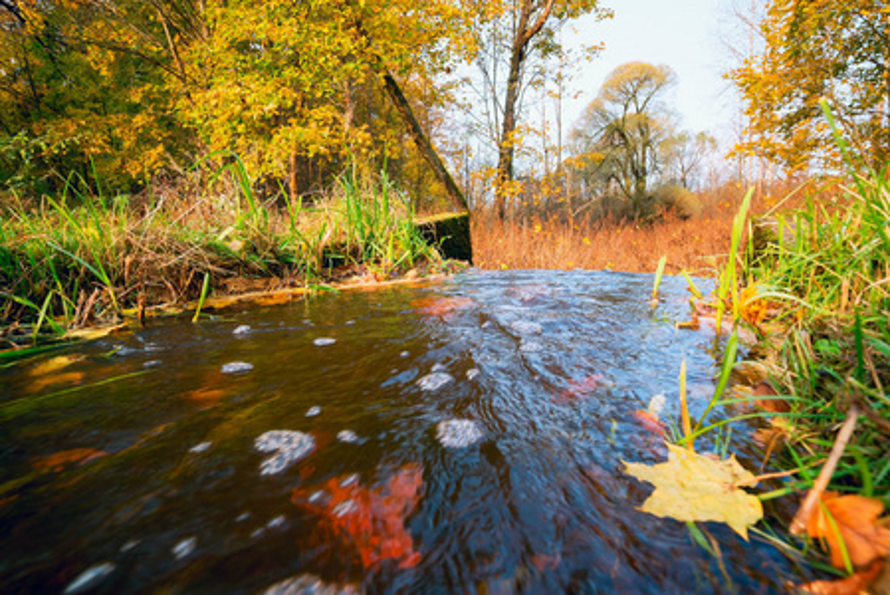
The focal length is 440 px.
- Distance (the submerged red leaf at 369,514, pixel 94,494) (centimetres): 27.4
- depth to the submerged red leaf at 369,514 (centimetres): 40.6
- the fallen leaf on water at 700,490 distance from lens (centimetres): 42.1
- pixel 563,510 depth value (centimetres): 40.5
- measured depth of pixel 94,494 (centimetres): 43.3
- pixel 292,506 observed depth (centimetres): 41.8
